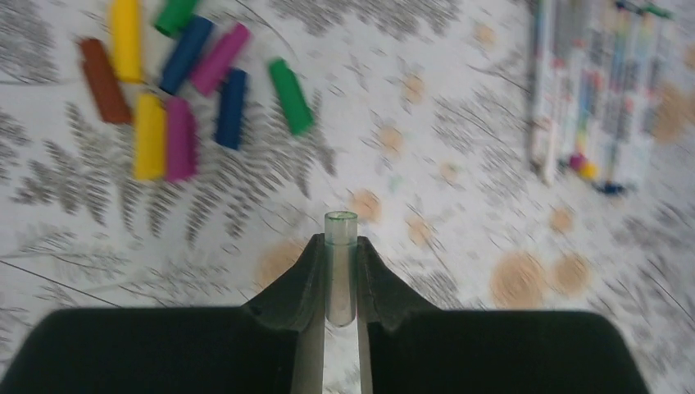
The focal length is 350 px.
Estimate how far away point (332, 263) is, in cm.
12.2
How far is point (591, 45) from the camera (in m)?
0.232
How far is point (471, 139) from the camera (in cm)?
22.1
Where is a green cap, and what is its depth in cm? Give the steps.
Position in the image: (295, 108)
Endpoints: (277, 58), (304, 132)
Span in the image = √((304 − 277)² + (132 − 58)²) = 79 px
Actual span ≈ 4.1 cm
Depth = focal length × actual span / span in the image = 350 × 4.1 / 79 = 18.2 cm
